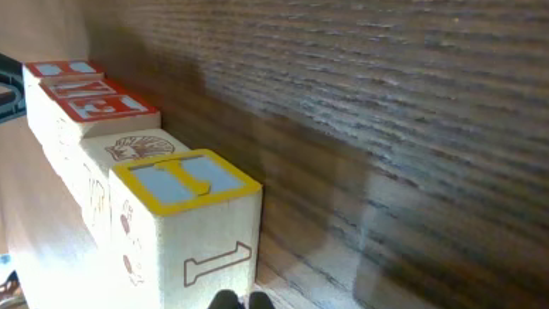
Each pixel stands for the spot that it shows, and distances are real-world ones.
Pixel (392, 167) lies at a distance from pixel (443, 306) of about 0.024 m.
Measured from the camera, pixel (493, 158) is 0.067 m away.
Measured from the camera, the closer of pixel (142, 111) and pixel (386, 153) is pixel (386, 153).
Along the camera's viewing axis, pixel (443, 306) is 0.078 m out.
